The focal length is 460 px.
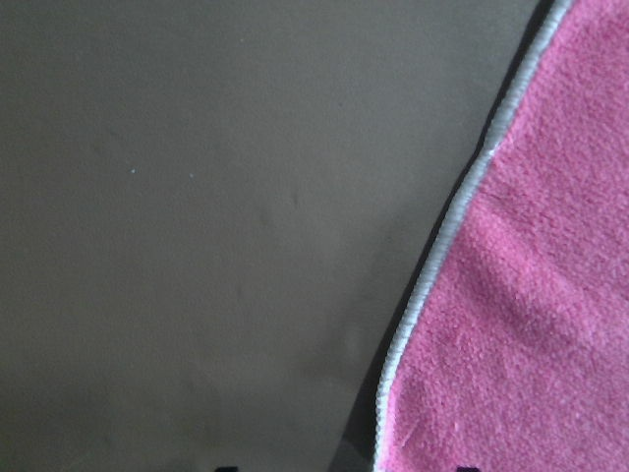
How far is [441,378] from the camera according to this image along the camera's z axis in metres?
0.17

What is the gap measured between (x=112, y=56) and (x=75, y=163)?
1.60 inches

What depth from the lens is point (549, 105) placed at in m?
0.17

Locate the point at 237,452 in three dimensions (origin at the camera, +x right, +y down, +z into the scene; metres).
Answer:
(-0.029, 0.081, 0.172)

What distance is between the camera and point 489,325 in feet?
0.57

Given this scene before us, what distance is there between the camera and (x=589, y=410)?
0.581 feet

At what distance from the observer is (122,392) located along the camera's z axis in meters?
0.17

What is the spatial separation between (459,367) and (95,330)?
136 millimetres

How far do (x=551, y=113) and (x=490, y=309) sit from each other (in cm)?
7.7

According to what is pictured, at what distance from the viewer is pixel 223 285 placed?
0.556ft

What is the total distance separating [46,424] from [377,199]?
0.484 ft

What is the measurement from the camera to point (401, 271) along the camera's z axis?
174mm

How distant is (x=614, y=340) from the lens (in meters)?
0.17

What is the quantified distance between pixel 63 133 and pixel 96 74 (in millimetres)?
24

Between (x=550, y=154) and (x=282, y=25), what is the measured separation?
11.1 cm

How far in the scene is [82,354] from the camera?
167 mm

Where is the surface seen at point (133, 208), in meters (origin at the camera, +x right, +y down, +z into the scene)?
(-0.066, -0.011, 0.166)

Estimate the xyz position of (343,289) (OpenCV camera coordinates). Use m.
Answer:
(0.011, 0.019, 0.172)
